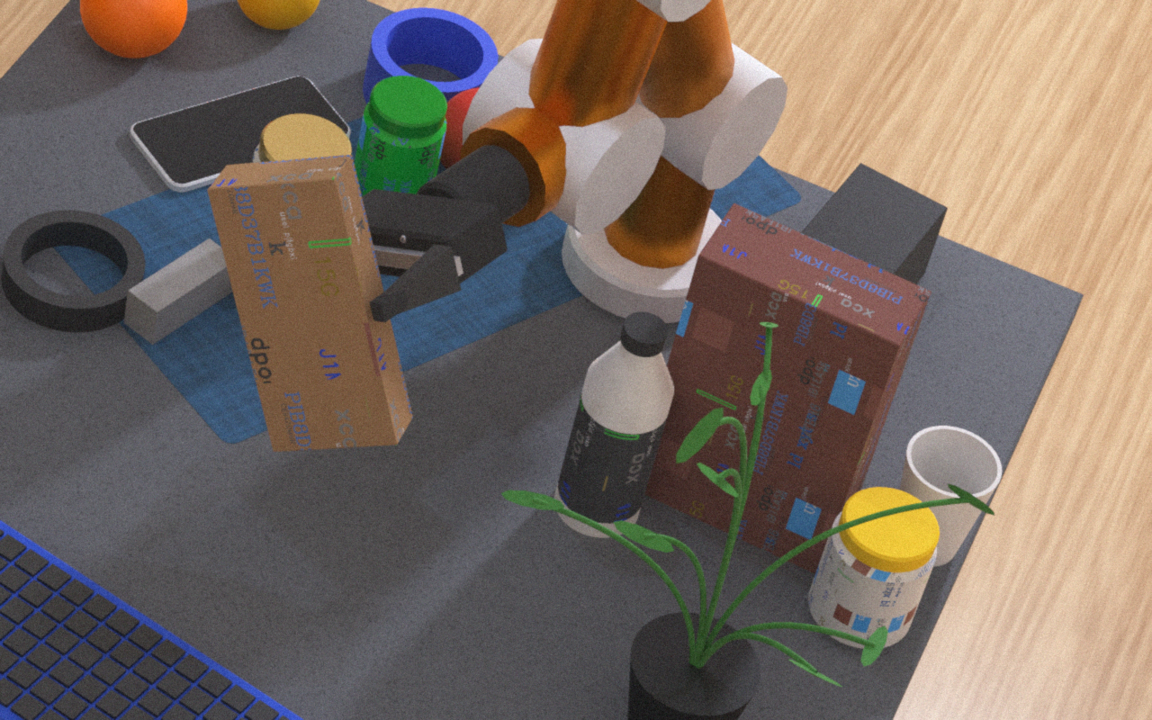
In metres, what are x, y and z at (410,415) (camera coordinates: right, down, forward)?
(-0.107, 0.036, 2.257)

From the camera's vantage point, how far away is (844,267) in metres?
2.318

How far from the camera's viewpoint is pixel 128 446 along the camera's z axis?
94.58 inches

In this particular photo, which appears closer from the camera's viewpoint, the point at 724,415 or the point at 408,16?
the point at 724,415

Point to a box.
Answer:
[812, 387]

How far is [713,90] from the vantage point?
243.7cm

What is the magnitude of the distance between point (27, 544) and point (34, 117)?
1.437 ft

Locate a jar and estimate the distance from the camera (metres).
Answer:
[400,135], 2.542 metres

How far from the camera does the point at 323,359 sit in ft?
7.260

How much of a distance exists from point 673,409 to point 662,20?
27.4cm

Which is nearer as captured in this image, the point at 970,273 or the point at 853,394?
the point at 853,394

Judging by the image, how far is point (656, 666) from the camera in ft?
7.373

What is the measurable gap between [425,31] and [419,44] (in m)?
0.013

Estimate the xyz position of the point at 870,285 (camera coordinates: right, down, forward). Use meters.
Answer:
(0.195, -0.049, 2.310)

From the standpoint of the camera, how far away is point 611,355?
2338mm

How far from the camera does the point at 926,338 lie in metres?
2.628

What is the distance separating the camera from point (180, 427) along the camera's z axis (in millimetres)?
2424

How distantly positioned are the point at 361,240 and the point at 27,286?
0.369m
